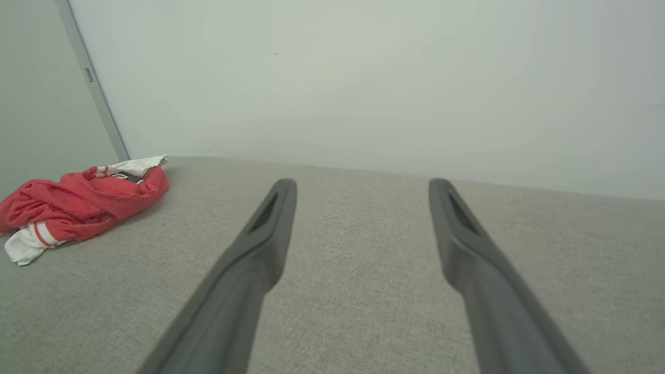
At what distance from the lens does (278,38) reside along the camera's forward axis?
65.9cm

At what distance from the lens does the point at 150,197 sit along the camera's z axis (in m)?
0.458

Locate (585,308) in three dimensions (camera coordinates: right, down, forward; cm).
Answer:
(18.9, 9.1, 23.6)

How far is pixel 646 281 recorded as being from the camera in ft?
0.813

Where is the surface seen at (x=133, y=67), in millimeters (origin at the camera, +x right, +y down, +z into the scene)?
(-515, -311, 887)

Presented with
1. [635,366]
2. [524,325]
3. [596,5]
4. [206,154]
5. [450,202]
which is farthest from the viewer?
[206,154]

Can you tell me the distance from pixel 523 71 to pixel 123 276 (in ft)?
1.931

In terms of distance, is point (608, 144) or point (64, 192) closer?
point (64, 192)

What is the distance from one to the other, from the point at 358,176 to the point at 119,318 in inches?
12.57

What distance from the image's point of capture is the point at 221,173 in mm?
557

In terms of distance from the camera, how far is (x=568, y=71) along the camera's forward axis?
46.3 cm

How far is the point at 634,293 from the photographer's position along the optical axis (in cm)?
24.0

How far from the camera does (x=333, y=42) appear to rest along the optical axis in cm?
61.0

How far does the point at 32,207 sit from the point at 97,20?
679 mm

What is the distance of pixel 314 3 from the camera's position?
1.947ft

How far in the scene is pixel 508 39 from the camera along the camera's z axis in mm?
480

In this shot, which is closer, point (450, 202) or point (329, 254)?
point (450, 202)

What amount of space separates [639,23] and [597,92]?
0.103 metres

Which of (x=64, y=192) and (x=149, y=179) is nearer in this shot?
(x=64, y=192)

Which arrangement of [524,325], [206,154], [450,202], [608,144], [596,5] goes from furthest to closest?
[206,154] → [608,144] → [596,5] → [450,202] → [524,325]

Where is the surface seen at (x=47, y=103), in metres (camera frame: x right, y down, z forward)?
(-0.723, -0.212, 0.875)

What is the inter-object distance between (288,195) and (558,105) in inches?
21.56

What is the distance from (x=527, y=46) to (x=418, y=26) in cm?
17.3
